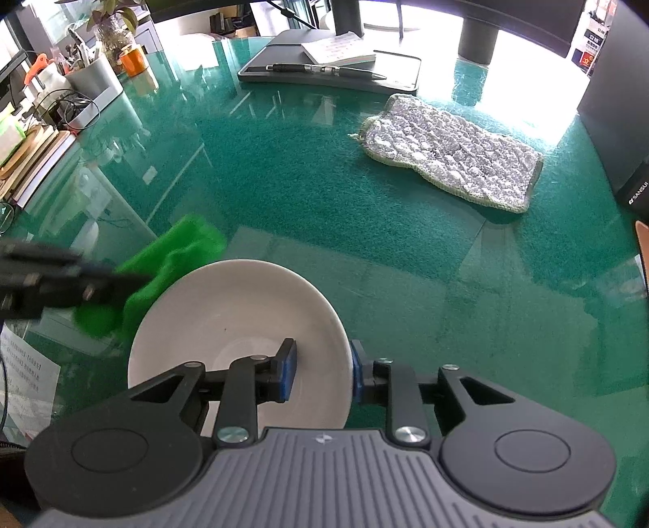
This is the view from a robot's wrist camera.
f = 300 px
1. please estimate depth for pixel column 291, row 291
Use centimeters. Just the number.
14.0
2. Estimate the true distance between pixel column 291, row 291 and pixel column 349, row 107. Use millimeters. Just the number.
238
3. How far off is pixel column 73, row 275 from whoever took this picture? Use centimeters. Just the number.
10.9
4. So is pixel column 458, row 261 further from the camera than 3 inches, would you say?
Yep
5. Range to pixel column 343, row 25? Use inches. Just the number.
12.5
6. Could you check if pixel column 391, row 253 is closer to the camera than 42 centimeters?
Yep
